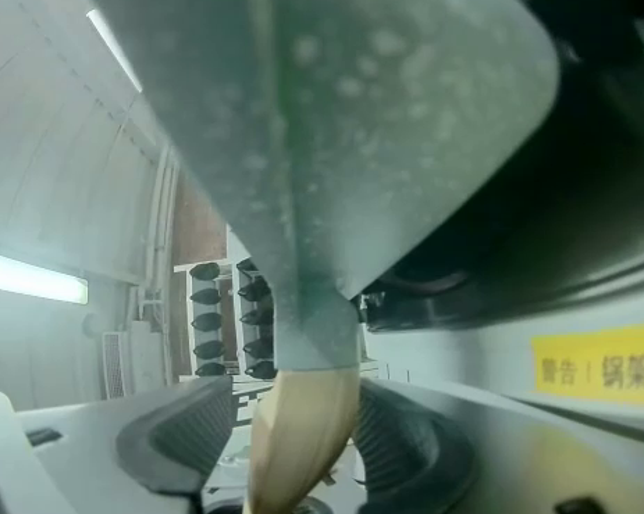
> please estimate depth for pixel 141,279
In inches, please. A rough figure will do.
About 66in from the camera.
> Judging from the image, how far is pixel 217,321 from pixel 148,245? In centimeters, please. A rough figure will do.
The distance is about 126cm.
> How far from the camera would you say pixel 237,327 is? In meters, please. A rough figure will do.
Roughly 1.43m from the viewpoint.
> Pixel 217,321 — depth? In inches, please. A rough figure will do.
I'd say 56in.
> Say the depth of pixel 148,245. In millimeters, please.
Somewhere near 1769mm.
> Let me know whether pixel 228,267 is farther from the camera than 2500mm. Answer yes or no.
No.
